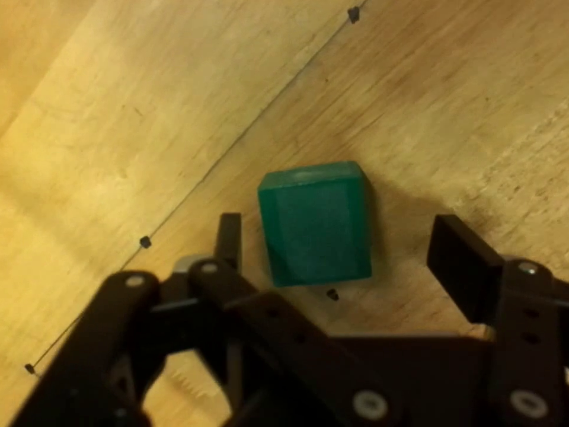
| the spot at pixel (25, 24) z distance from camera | 16.5 centimetres |
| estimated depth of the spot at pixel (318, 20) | 15.6 centimetres |
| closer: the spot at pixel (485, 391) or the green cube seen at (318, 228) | the spot at pixel (485, 391) |
